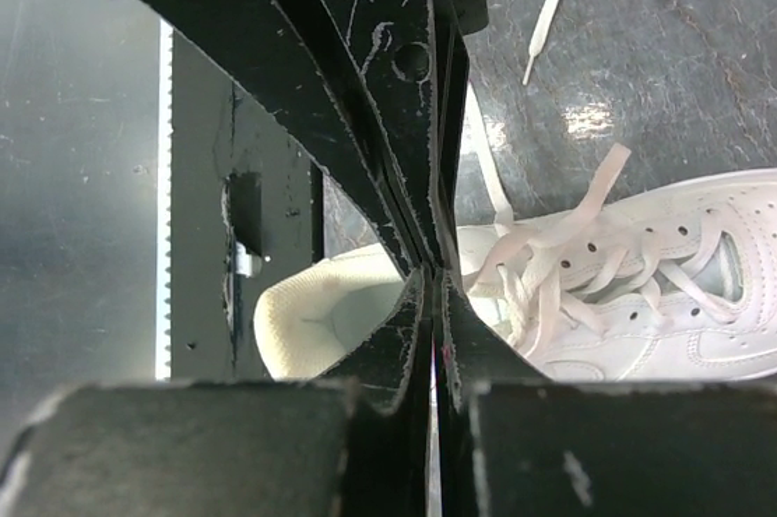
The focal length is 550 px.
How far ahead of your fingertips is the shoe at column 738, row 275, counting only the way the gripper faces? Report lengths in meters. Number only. 0.039
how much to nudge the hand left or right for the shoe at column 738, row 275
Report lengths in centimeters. right 12.0
